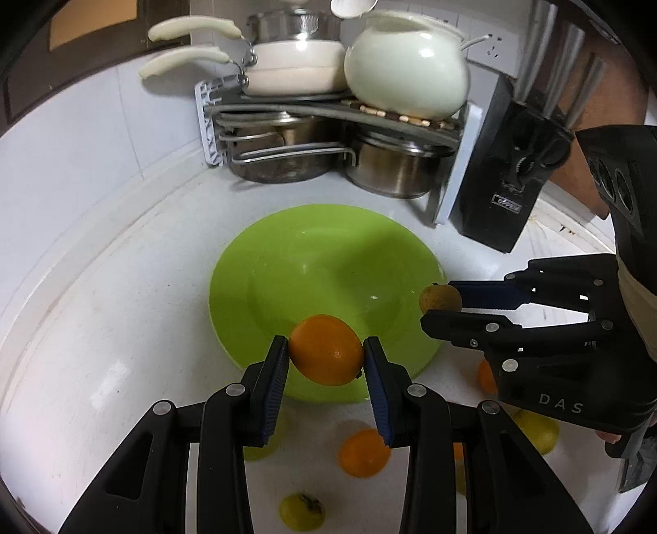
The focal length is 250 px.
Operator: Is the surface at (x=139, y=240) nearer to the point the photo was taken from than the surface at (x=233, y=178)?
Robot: yes
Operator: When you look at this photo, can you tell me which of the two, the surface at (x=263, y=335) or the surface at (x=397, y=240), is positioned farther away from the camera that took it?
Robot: the surface at (x=397, y=240)
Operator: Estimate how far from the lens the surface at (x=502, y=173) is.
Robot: around 230 millimeters
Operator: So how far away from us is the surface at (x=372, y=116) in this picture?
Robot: around 236 millimeters
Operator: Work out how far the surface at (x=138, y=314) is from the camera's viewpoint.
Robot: around 207 millimeters
